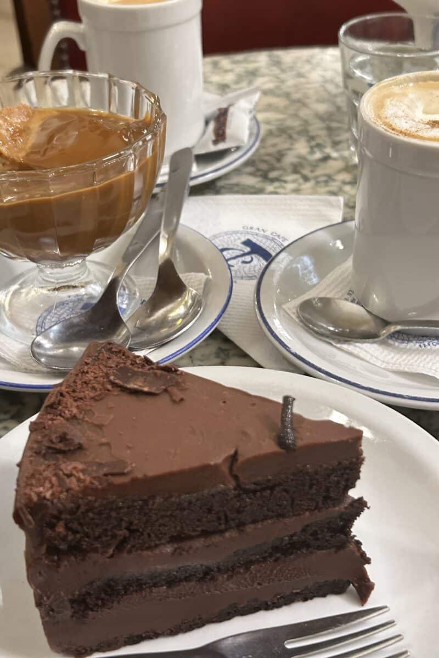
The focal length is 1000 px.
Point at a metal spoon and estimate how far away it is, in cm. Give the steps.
Location: (168, 285)
Edge pixels: (157, 346), (184, 148)
Span in the image = √((184 - 157)² + (346 - 148)²) = 200 px
Actual span ≈ 10.2 cm
Depth = focal length · actual span / span in the image = 1000 · 10.2 / 200 = 51.0 cm
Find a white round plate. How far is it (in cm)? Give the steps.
Location: (219, 160)
Edge pixels: (155, 190), (260, 139)
Span in the image = √((260 - 155)² + (190 - 139)²) = 117 px
Actual span ≈ 7.8 cm
Depth = focal length · actual span / span in the image = 1000 · 7.8 / 117 = 66.7 cm
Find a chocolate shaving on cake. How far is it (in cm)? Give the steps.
Location: (145, 379)
Edge pixels: (108, 377), (180, 381)
Span in the image = √((180 - 108)² + (381 - 377)²) = 72 px
Actual span ≈ 2.9 cm
Depth = focal length · actual span / span in the image = 1000 · 2.9 / 72 = 40.3 cm
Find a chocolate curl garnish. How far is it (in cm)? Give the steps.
Location: (287, 424)
Edge pixels: (286, 449), (287, 395)
Span in the image = √((287 - 286)² + (449 - 395)²) = 54 px
Actual span ≈ 2.1 cm
Depth = focal length · actual span / span in the image = 1000 · 2.1 / 54 = 38.9 cm
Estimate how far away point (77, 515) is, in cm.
38.0
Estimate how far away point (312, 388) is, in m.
0.447
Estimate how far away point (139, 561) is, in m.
0.399
